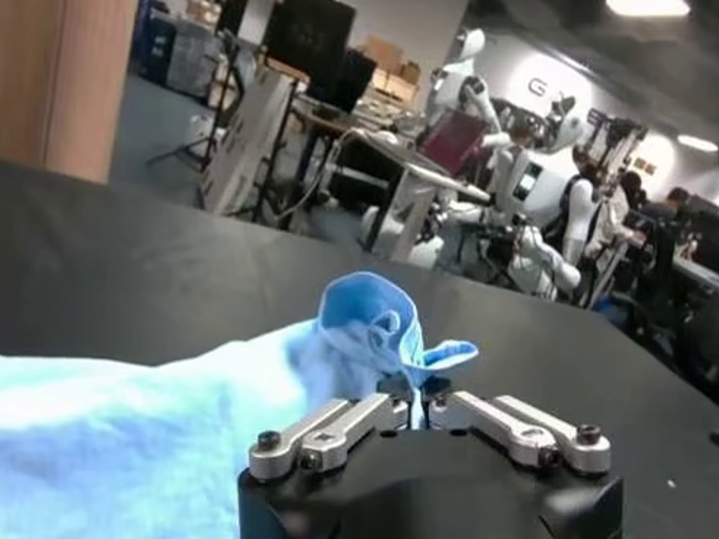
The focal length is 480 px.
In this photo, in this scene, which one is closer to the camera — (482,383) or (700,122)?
(482,383)

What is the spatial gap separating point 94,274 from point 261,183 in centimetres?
209.8

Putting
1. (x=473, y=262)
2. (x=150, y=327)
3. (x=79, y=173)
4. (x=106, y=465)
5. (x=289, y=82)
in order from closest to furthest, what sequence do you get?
(x=106, y=465), (x=150, y=327), (x=79, y=173), (x=289, y=82), (x=473, y=262)

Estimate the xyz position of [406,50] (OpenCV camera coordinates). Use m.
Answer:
(0.670, -3.087, 6.745)

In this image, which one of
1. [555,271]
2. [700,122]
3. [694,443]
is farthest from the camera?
[700,122]

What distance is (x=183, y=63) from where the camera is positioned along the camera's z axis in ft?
17.504

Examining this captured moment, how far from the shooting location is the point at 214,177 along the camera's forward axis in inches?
111.21

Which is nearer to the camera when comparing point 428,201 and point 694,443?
point 694,443

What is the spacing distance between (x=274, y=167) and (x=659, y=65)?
575.2 cm

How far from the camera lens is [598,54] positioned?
6.068m

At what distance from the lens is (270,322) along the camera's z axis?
16.77 inches

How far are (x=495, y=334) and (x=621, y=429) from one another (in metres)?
0.173

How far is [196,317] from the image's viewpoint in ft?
1.289

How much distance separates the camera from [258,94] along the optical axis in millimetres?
2615

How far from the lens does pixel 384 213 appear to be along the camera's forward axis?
2.542 meters

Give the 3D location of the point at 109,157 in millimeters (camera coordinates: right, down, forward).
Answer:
(-703, -316, 1404)

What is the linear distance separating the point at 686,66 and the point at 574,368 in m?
6.705

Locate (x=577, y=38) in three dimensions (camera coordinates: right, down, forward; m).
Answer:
(2.901, -3.062, 6.156)

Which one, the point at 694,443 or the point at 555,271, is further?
the point at 555,271

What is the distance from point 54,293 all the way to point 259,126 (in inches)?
86.21

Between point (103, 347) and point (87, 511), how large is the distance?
128 mm

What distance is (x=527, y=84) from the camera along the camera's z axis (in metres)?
6.555

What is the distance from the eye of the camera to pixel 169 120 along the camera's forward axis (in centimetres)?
434.7
